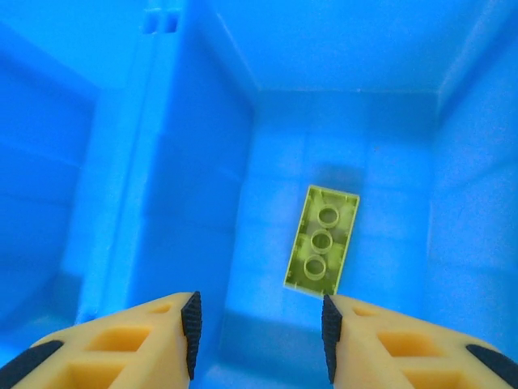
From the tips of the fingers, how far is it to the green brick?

Approx. 10.1 cm

